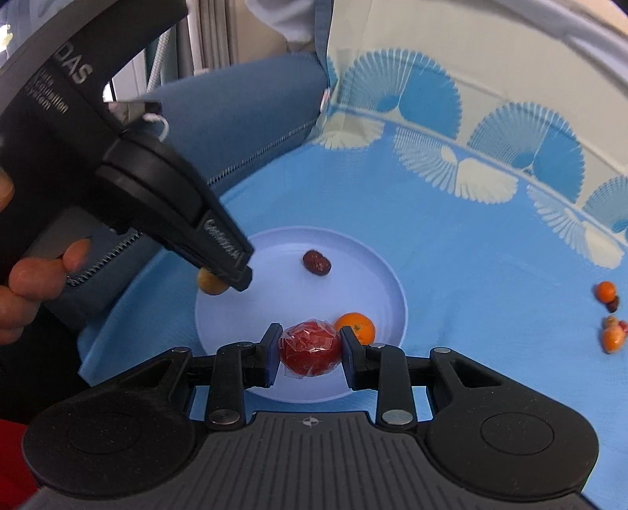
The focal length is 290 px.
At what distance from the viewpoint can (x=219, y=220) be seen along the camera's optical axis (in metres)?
0.11

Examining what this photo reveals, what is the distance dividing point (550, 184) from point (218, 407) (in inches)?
26.55

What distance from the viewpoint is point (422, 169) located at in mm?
494

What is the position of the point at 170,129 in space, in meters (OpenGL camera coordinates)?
(-0.172, 0.161, -0.297)

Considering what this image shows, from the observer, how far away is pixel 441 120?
505mm

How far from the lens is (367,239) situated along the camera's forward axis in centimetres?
37.0

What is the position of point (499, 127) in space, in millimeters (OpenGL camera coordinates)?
(373, 268, -450)

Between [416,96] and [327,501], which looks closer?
[327,501]

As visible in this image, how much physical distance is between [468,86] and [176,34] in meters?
0.75

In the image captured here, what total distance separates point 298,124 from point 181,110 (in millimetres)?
256

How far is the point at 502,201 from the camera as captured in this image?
439 millimetres

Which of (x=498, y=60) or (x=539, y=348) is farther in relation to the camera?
(x=498, y=60)

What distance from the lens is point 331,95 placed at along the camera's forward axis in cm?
56.0

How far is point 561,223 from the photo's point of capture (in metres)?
0.41

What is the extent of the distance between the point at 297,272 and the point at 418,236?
17.6 centimetres

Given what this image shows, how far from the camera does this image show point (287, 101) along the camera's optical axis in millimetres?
466

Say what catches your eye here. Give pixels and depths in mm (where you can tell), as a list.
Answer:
- dark red date (316, 263): 314 mm
- light blue plate (376, 270): 310 mm
- yellow-brown round fruit (209, 283)
- plastic-wrapped red fruit (310, 348): 123 mm
- small orange (359, 324)

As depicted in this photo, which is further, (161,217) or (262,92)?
(262,92)
